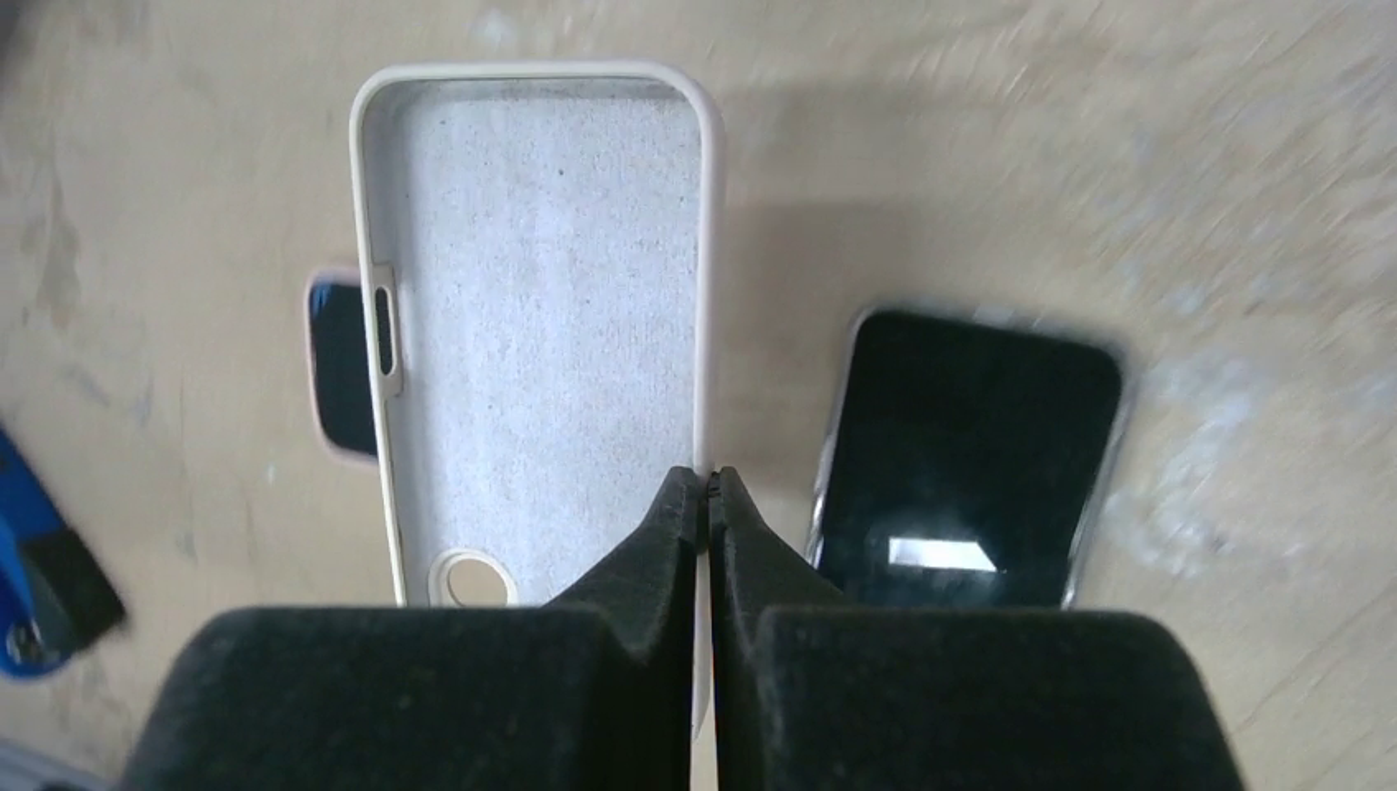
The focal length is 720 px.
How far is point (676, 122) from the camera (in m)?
0.13
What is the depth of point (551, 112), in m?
0.14
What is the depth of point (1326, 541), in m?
0.18
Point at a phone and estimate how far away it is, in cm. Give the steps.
Position in the image: (972, 437)
Edge pixels: (827, 441), (1097, 495)
Apparent span = sqrt((1097 - 827)^2 + (495 - 441)^2) = 275 px
Actual span: about 7.4 cm
Distance = focal length * actual span / apparent span = 720 * 7.4 / 275 = 19.4 cm
